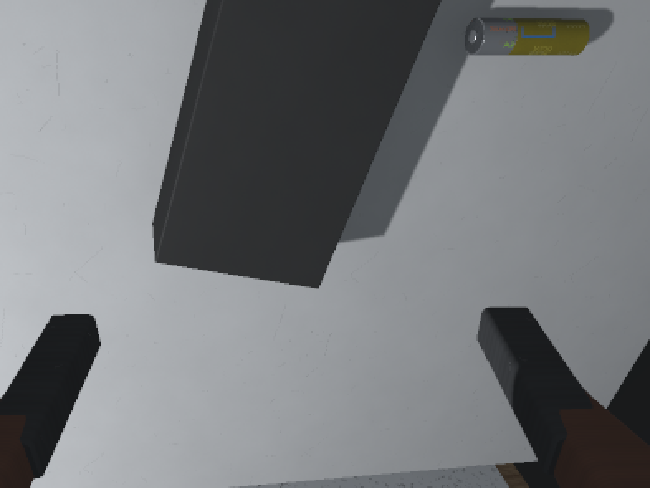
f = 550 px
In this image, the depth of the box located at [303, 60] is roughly 27.6 cm.
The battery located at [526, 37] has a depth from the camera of 34.0 cm.
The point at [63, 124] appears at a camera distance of 30.2 cm.
